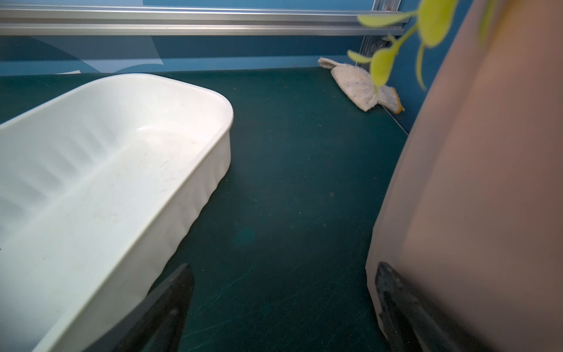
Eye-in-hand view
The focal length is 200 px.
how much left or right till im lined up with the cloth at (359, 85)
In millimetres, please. Right 136 millimetres
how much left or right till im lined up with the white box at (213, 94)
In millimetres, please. Left 82 millimetres
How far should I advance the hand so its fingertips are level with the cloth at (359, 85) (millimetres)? About 325 millimetres
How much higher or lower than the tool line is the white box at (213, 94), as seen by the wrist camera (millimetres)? Up 57 millimetres
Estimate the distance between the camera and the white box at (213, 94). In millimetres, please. About 221 millimetres
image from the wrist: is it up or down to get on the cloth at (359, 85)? Up
